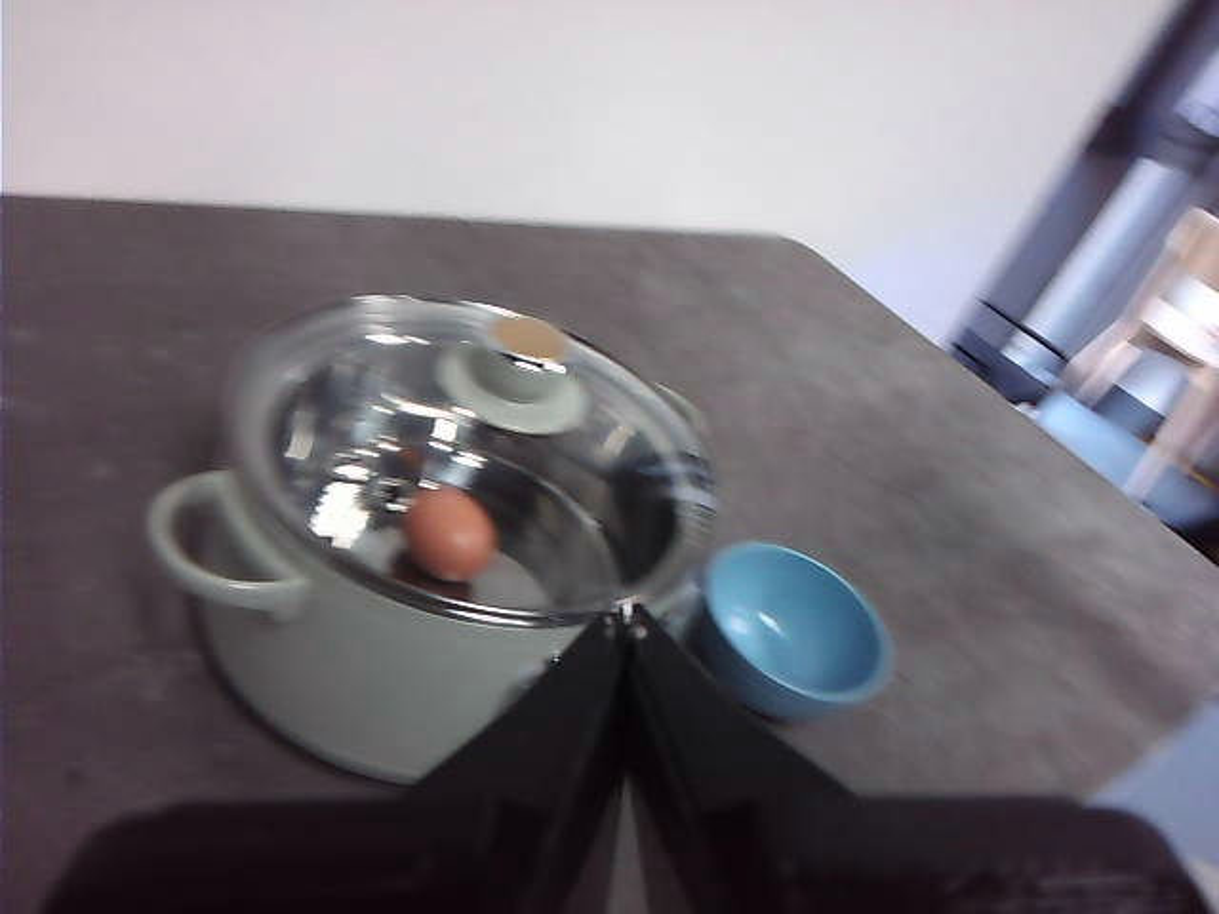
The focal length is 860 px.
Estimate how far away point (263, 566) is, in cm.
34.5
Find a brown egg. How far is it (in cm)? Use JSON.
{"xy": [450, 532], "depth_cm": 46.7}
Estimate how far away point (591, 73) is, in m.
0.95
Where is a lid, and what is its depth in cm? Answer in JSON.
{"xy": [378, 400], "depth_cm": 47.7}
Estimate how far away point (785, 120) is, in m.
1.17
